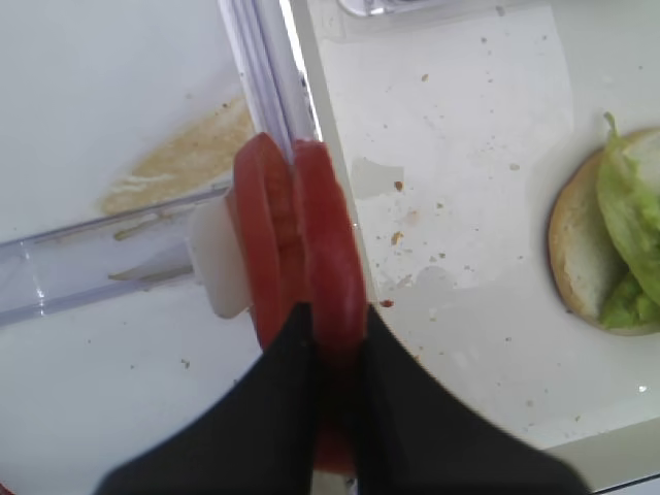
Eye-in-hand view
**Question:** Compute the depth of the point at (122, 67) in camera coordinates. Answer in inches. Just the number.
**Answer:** 7.8

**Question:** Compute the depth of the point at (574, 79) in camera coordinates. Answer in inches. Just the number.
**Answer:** 8.4

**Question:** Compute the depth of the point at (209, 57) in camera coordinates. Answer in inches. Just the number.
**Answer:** 7.9

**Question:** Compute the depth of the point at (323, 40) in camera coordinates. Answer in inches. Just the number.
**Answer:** 7.9

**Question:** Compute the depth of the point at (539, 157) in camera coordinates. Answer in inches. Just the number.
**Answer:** 8.6

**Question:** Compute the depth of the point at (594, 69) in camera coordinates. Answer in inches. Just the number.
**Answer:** 8.4

